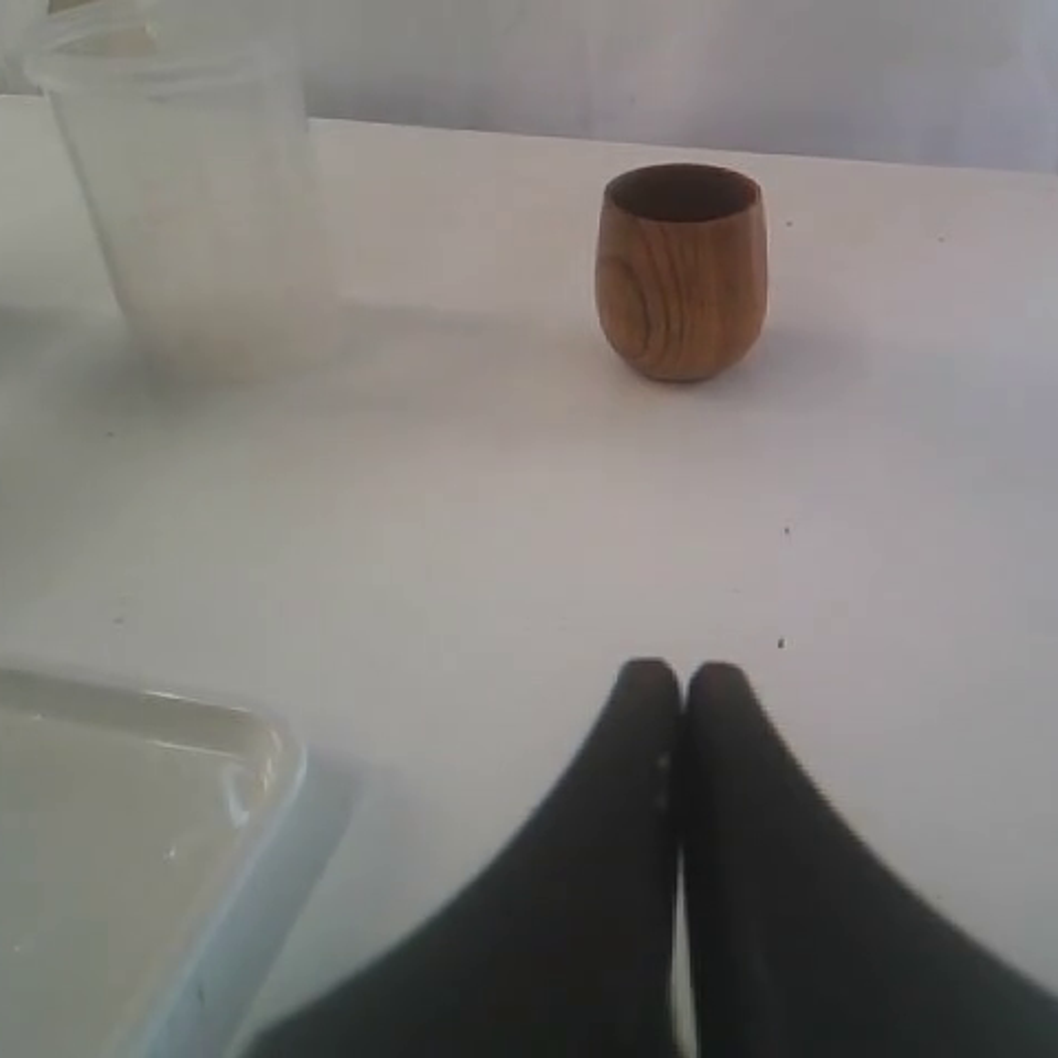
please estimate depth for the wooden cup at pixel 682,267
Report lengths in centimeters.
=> 47.0 centimeters
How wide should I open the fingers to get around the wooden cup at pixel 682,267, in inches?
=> 3.0 inches
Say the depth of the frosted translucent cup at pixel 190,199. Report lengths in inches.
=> 18.3 inches
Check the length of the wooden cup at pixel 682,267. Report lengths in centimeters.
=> 10.8 centimeters
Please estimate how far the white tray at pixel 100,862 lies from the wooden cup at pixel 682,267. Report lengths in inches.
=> 12.1 inches
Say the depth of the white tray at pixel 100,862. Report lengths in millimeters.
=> 297 millimeters
